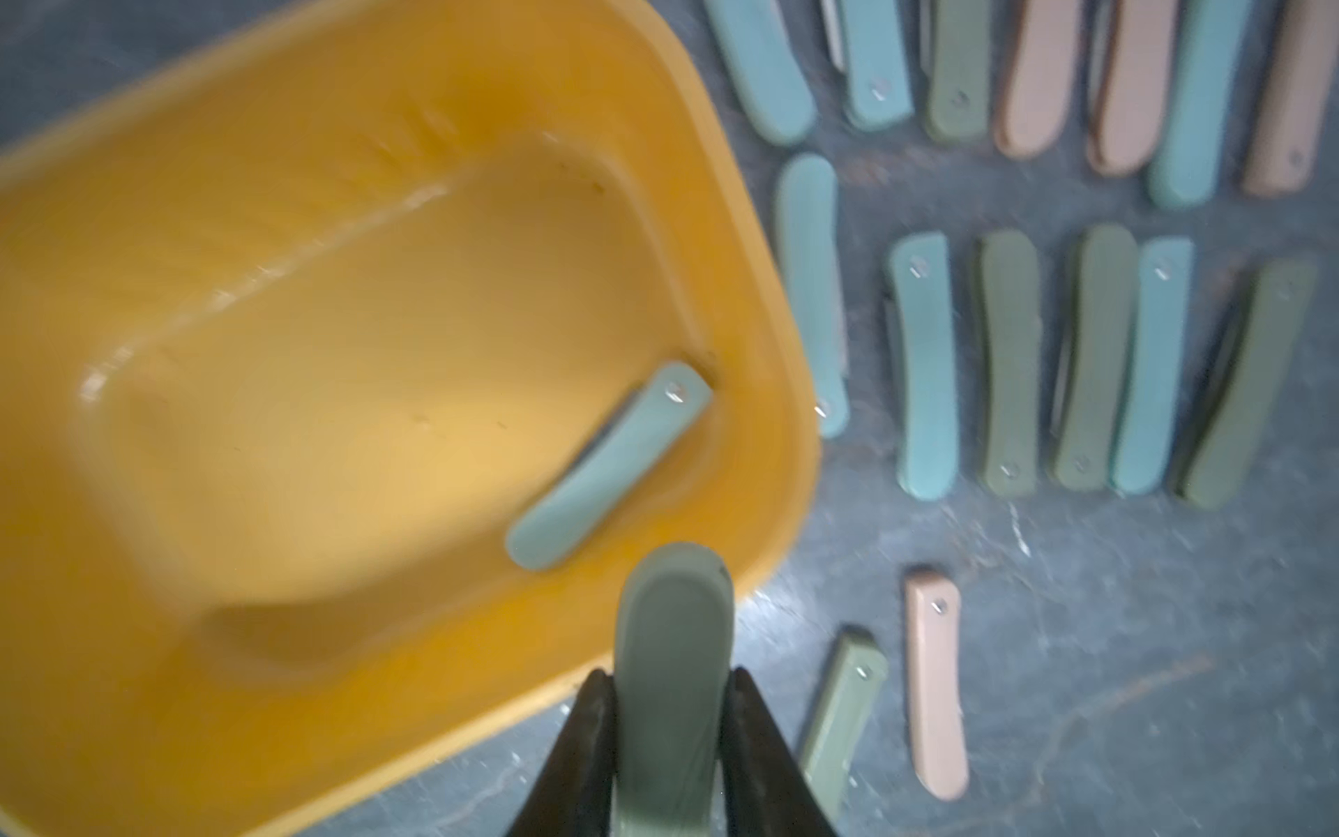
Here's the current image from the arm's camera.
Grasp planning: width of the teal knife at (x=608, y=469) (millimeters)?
24 mm
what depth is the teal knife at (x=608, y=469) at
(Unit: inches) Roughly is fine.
7 in
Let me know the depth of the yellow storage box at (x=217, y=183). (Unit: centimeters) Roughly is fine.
14 cm
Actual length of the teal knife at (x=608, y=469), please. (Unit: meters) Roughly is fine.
0.10 m
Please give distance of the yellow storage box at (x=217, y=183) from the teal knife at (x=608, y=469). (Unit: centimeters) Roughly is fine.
14 cm
